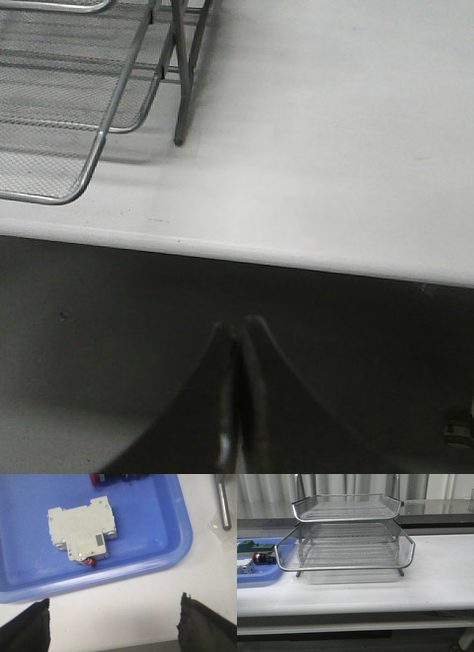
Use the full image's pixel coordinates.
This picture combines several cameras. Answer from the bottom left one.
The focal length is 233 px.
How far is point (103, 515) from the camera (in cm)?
27.3
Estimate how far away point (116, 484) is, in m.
0.315
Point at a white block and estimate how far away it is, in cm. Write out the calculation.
Pixel: (82, 529)
Endpoints: (52, 542), (115, 527)
Apparent span = √((115 − 52)² + (542 − 527)²) = 65 px
Actual span ≈ 7.5 cm
Distance from the camera = focal length × actual span ÷ apparent span = 233 × 7.5 ÷ 65 = 26.9 cm
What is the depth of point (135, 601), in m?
0.293
